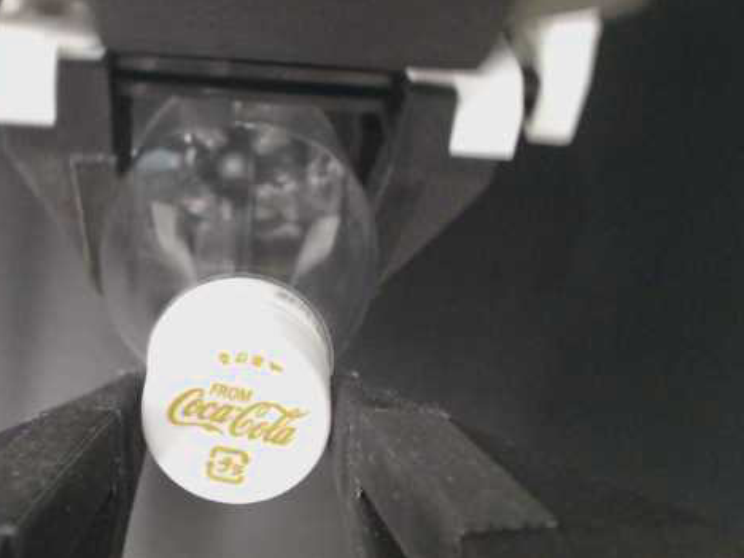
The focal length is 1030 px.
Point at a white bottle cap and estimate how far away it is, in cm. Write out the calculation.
Pixel: (237, 388)
Edges: (233, 503), (239, 276)
Size in the image = √((239 - 233)² + (503 - 276)²) = 227 px
Real size ≈ 3.7 cm
Distance from the camera = focal length × real size / size in the image = 1030 × 3.7 / 227 = 16.8 cm
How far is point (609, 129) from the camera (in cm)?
34.3
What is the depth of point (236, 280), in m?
0.17
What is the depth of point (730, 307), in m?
0.37
